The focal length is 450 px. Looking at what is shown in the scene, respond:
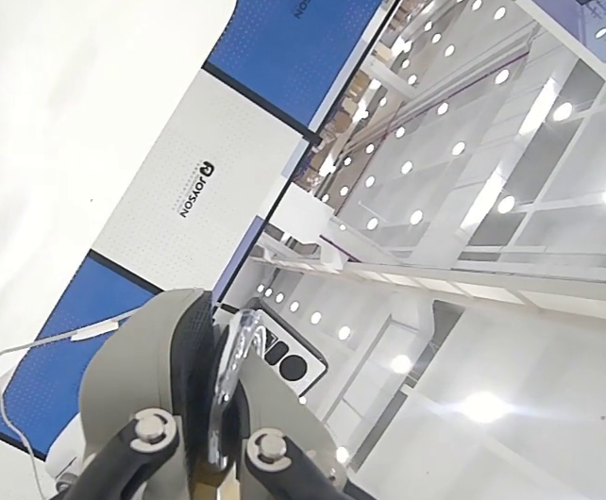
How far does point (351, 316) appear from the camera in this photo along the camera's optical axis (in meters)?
9.708

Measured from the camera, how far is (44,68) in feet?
0.763

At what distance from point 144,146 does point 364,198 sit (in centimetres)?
1029.3

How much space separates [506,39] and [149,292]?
30.294 feet

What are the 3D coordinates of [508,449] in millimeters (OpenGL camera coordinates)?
(3093, -2967, -6829)

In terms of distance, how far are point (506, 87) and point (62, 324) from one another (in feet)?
30.354

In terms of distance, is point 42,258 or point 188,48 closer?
point 42,258

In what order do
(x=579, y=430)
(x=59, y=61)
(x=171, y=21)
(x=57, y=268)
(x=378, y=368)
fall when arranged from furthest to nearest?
1. (x=378, y=368)
2. (x=579, y=430)
3. (x=57, y=268)
4. (x=171, y=21)
5. (x=59, y=61)

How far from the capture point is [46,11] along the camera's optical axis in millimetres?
208

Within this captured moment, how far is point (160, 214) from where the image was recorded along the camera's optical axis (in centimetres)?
301.1

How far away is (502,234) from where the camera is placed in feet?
27.174

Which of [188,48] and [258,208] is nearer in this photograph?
[188,48]

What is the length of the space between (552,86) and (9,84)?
9741 mm

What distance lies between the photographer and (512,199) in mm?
8443

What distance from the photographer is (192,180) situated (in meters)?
3.056

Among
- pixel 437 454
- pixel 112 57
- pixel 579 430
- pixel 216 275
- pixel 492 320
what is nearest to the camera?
pixel 112 57

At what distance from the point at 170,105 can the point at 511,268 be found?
26.437ft

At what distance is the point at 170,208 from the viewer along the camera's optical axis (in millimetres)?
3024

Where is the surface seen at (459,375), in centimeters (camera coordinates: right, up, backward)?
(266.8, -214.7, -794.5)

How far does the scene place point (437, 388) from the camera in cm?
810.3

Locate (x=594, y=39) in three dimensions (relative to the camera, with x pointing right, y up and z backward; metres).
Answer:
(1.871, 1.348, -3.409)

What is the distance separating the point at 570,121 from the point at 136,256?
7936 mm
